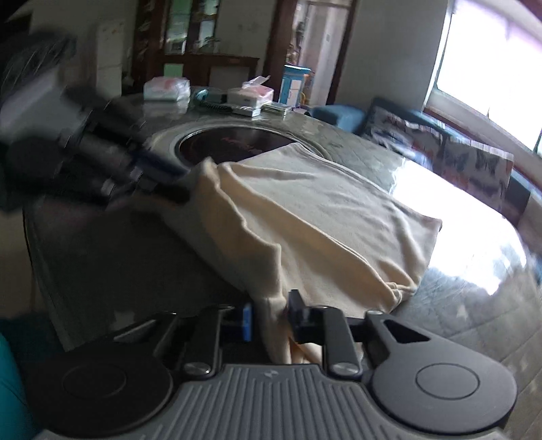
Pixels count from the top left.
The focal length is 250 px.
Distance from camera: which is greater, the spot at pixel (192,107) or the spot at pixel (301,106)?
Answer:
It's the spot at pixel (301,106).
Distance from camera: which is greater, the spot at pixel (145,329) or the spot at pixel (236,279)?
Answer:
It's the spot at pixel (236,279).
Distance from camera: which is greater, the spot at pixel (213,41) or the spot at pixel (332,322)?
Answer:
It's the spot at pixel (213,41).
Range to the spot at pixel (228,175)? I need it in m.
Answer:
It's 0.265 m away.
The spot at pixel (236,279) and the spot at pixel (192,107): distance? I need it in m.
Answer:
The distance is about 0.562 m.
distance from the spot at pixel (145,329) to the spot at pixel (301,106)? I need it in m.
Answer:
My estimate is 4.437 m.
